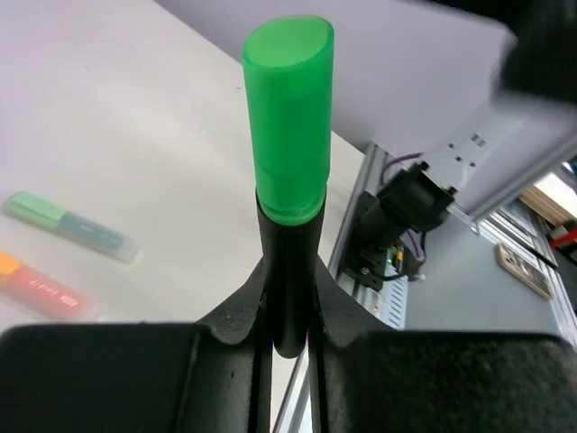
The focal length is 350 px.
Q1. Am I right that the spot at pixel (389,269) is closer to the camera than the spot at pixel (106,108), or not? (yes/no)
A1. no

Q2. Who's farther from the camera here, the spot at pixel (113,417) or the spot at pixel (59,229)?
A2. the spot at pixel (59,229)

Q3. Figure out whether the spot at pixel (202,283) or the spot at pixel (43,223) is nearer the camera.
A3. the spot at pixel (43,223)

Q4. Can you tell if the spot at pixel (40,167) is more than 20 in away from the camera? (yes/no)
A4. no

